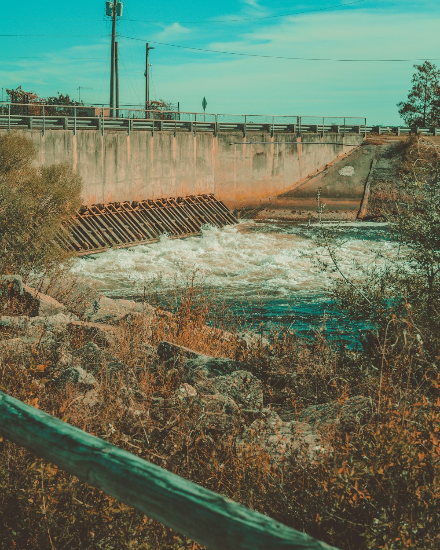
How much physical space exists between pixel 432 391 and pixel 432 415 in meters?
1.93

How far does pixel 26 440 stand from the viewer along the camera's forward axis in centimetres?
254

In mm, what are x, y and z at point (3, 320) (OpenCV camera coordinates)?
(-2867, 597, 7957)

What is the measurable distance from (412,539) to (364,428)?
4.34 feet

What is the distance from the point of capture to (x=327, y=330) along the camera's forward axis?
11.6 metres

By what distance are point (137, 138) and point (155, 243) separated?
5.50m

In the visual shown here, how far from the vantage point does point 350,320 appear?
7.08 metres

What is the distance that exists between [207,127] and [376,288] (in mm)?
26307

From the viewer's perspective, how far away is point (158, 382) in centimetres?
636

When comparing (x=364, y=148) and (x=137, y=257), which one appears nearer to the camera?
(x=137, y=257)

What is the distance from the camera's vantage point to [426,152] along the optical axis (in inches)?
289

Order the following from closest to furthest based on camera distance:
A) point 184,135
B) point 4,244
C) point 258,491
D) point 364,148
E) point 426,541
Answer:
point 426,541, point 258,491, point 4,244, point 184,135, point 364,148

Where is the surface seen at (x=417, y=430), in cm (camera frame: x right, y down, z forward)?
(132, 104, 402)

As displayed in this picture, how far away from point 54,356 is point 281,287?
1127 centimetres

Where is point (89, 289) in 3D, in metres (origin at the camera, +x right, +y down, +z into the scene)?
(-2.76, 0.31, 12.79)

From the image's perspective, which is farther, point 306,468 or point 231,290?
point 231,290

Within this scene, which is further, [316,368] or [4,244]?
[4,244]

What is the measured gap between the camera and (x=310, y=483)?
3.62 metres

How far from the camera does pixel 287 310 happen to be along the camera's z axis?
1412 centimetres

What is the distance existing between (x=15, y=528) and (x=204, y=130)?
2988cm

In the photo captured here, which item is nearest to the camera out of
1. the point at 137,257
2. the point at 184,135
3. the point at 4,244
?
the point at 4,244

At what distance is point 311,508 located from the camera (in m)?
3.41

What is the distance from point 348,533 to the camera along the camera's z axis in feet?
11.0
